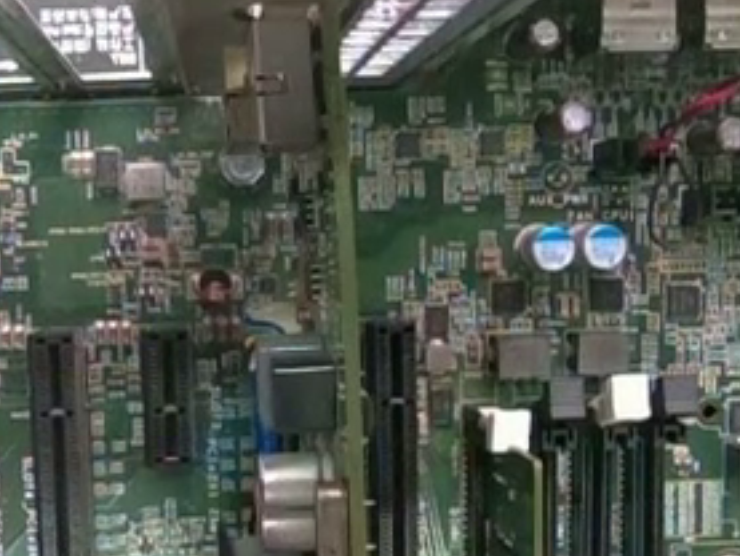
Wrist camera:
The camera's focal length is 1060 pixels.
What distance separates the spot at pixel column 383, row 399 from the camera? About 19.6 cm
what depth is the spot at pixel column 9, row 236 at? About 18.9 cm
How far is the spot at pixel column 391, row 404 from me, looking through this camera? About 19.6 cm
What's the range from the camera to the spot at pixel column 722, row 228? About 21.1 cm
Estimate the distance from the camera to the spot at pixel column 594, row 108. About 20.6 cm
